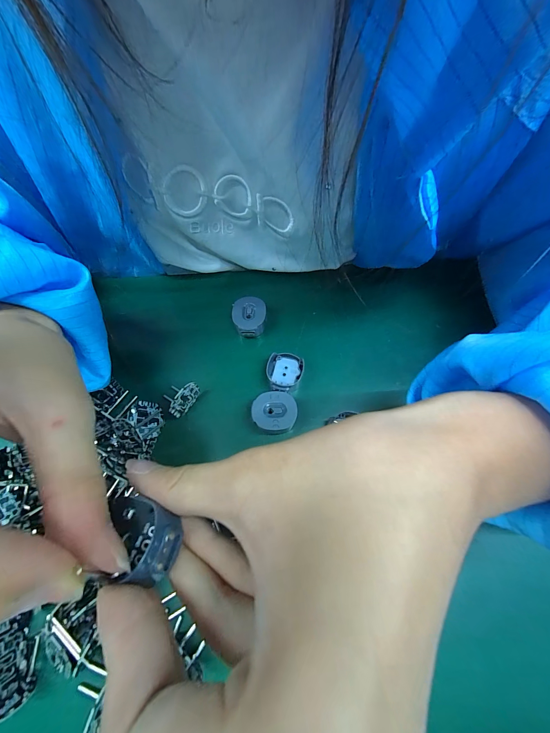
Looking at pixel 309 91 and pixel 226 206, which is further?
pixel 226 206

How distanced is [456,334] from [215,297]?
0.605 feet

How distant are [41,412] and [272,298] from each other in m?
0.171

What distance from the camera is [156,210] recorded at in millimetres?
187

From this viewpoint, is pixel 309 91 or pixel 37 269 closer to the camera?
pixel 309 91

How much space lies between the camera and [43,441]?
9.0 centimetres

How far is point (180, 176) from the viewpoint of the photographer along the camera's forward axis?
0.177 m

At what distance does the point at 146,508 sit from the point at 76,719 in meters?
0.131

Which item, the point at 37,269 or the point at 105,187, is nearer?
the point at 37,269

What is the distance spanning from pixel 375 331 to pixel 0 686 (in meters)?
0.276

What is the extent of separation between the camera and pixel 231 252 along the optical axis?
0.720 feet

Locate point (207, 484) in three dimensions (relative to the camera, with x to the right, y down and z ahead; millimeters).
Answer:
(-22, 39, 93)

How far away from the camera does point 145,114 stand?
14.4 cm

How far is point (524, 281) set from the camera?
0.161 metres

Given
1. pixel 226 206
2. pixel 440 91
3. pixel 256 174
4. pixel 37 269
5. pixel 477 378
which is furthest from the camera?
pixel 226 206

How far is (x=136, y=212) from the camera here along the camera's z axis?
187 mm

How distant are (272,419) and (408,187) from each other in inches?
5.37

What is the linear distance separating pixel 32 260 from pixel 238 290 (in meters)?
0.131

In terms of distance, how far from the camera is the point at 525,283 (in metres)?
0.161

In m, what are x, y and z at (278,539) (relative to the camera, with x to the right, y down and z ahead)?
(0.001, 0.042, 0.071)

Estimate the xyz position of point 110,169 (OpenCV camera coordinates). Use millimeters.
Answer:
(-94, -113, 164)

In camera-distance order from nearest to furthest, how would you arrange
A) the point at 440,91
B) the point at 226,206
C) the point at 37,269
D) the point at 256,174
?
the point at 440,91 < the point at 37,269 < the point at 256,174 < the point at 226,206

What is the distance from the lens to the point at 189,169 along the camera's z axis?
17.4 cm
